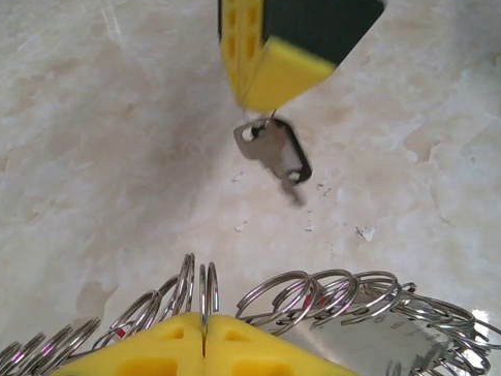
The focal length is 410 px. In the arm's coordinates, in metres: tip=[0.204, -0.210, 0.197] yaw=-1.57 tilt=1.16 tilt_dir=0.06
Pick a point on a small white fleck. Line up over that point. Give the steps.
Small white fleck: at (366, 232)
Going straight down, the gripper lands: below the image
Offset right in the image: about 0.103 m
Offset up in the image: about 0.141 m
Image right, in the arm's axes = (cos(yaw), sin(yaw)) = (cos(-1.57), sin(-1.57)) = (0.001, -1.000)
Image up, in the arm's axes = (-sin(yaw), cos(yaw)) = (1.000, 0.001)
Move = offset right * image right + offset up * image up = 0.103 * (0.001, -1.000) + 0.141 * (1.000, 0.001) = (0.141, -0.103) m
Goal = tip + move = (0.204, -0.210) + (0.141, -0.103) = (0.345, -0.313) m
Length of the move = sqrt(0.141^2 + (-0.103)^2) = 0.175 m
Lined up before the move (within 0.02 m)? 0.175 >= 0.02, so no
